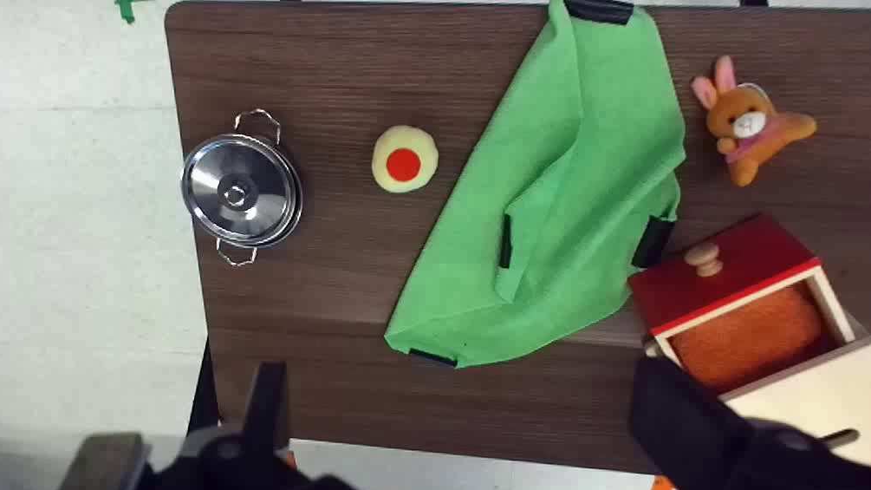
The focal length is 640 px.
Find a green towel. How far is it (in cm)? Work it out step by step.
Pixel: (581, 199)
Edge pixels: (471, 155), (647, 246)
Size in pixels = sqrt((647 - 471)^2 + (246 - 155)^2) = 198 px
True size ≈ 16.8 cm
Distance = focal length * true size / size in pixels = 640 * 16.8 / 198 = 54.3 cm
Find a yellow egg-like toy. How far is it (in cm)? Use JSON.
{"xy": [405, 160], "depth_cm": 51.9}
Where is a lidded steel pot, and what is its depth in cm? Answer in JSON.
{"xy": [242, 189], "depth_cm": 54.2}
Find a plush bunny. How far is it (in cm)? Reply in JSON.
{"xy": [746, 121], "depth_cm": 44.4}
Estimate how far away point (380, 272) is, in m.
0.592
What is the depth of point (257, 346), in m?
0.671
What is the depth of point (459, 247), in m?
0.569
